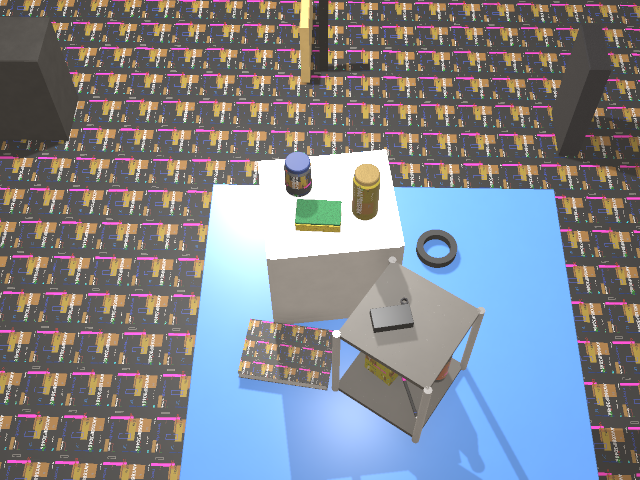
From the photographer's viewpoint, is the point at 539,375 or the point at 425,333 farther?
the point at 539,375

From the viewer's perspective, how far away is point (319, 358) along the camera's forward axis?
2.173m

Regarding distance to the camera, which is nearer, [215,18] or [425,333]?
[425,333]

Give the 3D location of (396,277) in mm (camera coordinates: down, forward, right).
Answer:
(87, 1977, 178)

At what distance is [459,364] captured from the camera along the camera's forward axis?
2175 millimetres

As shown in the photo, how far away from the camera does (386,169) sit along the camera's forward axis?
6.946 ft

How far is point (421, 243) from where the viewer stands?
7.758ft

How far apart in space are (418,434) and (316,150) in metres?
1.690

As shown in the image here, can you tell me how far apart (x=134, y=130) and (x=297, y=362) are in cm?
172.9

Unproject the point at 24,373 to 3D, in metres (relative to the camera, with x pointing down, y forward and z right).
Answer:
(0.463, 2.948, -1.026)

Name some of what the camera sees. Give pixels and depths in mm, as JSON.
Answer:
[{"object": "jar", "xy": [366, 191], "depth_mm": 1930}]

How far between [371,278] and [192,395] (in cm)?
54.2

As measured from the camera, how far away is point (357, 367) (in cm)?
217.2

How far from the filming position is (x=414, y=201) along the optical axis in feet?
8.110

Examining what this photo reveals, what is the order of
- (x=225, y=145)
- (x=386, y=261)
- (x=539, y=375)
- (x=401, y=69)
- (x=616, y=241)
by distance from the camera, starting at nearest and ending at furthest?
(x=386, y=261) < (x=539, y=375) < (x=616, y=241) < (x=225, y=145) < (x=401, y=69)

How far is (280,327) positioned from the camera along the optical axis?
2.222 metres

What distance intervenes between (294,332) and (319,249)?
319 millimetres

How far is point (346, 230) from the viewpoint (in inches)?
79.51
